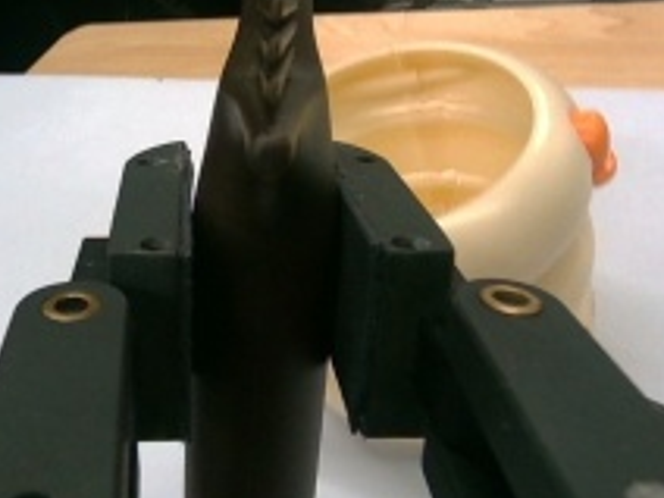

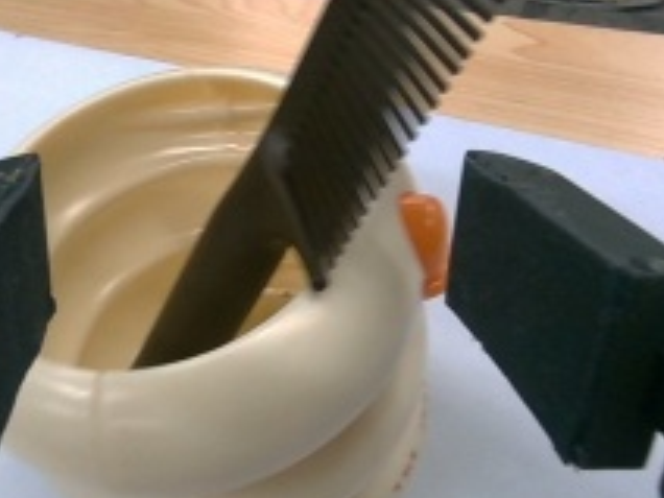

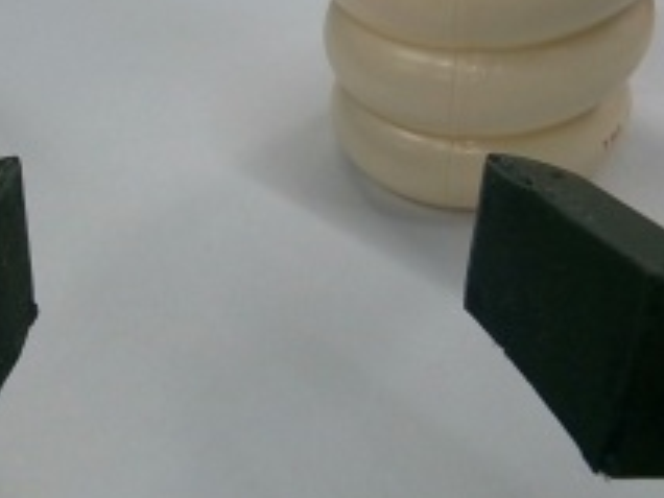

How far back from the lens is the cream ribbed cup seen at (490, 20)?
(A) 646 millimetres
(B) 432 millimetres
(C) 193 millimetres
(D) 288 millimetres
C
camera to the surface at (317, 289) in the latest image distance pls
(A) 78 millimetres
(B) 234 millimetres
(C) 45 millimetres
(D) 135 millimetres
B
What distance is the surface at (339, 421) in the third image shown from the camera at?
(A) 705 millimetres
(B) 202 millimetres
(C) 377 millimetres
B
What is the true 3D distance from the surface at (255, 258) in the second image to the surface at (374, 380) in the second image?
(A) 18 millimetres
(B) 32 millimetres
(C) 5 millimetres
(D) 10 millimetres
B
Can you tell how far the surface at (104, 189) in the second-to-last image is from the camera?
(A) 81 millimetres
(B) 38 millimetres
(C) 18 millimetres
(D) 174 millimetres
D
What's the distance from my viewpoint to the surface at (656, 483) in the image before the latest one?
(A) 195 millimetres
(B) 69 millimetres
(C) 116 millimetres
A
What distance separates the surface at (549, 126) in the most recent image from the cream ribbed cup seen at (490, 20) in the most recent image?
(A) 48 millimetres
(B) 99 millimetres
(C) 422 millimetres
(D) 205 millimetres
A
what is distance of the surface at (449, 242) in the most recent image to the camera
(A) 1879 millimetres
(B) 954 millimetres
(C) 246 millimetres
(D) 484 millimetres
C
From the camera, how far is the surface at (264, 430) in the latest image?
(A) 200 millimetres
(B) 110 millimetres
A
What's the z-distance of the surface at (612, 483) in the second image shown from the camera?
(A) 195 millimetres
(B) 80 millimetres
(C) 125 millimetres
A
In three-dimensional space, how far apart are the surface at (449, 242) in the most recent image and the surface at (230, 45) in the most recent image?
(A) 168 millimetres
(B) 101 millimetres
A
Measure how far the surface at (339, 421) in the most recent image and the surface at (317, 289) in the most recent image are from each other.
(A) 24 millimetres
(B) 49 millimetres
B
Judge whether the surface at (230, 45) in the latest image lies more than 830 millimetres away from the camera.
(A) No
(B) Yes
A
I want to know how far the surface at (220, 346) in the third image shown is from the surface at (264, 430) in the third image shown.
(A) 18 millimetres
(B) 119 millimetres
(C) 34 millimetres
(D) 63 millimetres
C
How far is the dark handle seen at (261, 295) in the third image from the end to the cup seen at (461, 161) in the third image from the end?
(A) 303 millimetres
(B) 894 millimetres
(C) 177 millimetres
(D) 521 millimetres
C
